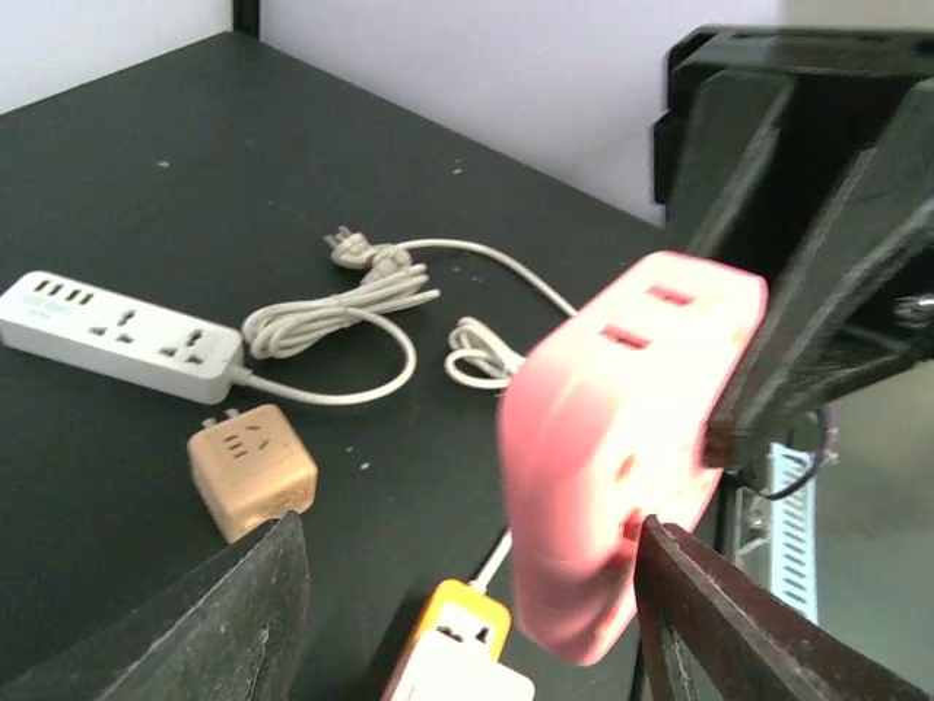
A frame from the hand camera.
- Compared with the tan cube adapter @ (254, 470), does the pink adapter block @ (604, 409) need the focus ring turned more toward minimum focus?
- Yes.
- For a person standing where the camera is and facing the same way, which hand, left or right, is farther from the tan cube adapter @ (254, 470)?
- Right.
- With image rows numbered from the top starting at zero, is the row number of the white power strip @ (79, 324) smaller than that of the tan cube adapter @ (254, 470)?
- Yes.
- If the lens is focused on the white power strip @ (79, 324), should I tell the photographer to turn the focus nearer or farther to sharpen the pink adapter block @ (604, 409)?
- Nearer.
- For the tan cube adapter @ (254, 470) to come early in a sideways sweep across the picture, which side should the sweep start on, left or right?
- Left.
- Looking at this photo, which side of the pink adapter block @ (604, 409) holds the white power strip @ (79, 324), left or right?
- Left.
